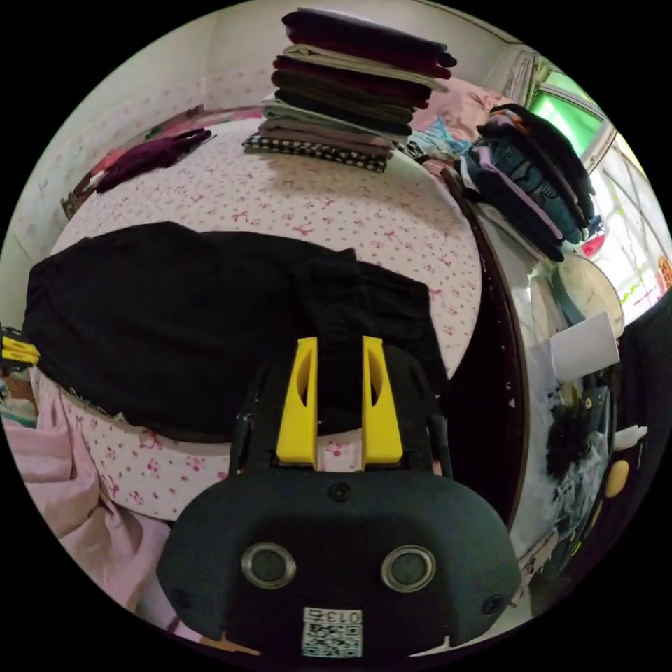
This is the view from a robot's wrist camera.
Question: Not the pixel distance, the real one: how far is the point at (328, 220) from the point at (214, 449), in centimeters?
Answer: Looks like 41.8 cm.

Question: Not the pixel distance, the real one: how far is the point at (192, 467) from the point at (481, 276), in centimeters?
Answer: Looks like 69.8 cm.

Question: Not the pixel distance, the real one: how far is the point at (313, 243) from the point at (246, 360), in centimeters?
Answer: Looks like 21.0 cm.

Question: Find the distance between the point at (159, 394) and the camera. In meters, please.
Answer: 0.189 m or so.

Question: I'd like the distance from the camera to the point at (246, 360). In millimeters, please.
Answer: Depth: 231 mm.

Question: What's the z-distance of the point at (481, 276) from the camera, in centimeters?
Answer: About 42.5 cm from the camera.

